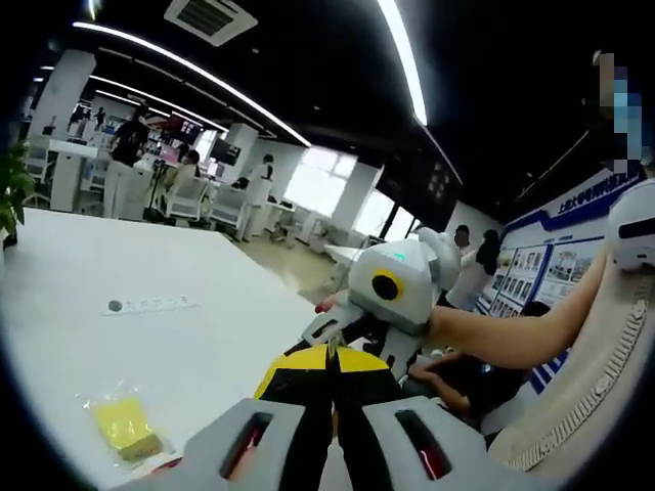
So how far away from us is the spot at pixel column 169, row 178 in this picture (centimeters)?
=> 204
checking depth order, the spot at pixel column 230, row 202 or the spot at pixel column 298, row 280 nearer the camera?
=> spot at pixel column 230, row 202
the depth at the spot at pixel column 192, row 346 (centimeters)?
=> 36
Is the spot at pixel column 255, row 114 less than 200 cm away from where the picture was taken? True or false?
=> False
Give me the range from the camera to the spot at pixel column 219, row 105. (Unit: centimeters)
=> 455
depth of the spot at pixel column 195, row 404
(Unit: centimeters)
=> 24
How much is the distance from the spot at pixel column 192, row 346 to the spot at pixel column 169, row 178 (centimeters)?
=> 261
